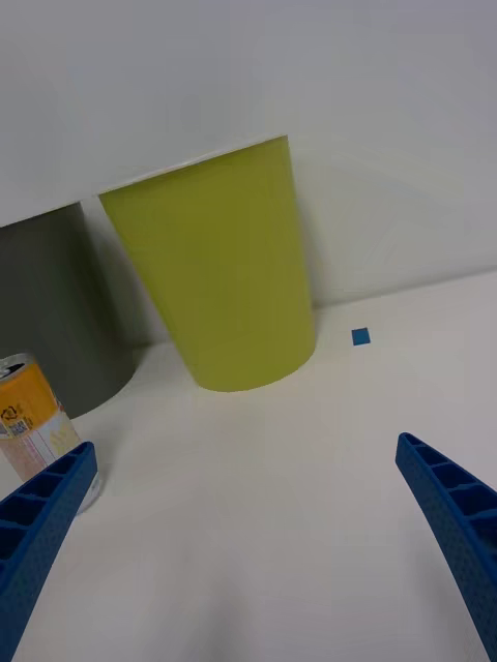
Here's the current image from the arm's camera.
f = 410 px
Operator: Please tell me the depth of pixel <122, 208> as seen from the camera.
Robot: The estimated depth of pixel <122, 208> from the camera is 35.3 centimeters.
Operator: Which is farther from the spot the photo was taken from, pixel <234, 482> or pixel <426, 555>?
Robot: Between pixel <234, 482> and pixel <426, 555>, the greater distance from the camera belongs to pixel <234, 482>.
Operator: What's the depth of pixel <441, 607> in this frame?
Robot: Pixel <441, 607> sits 20.3 centimeters from the camera.
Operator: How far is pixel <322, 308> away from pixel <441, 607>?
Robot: The distance separating pixel <322, 308> and pixel <441, 607> is roughly 40.2 centimeters.
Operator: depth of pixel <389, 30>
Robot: The scene depth at pixel <389, 30> is 42.1 centimeters.
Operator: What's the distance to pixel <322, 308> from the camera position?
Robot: The z-distance from the camera to pixel <322, 308> is 56.6 centimeters.
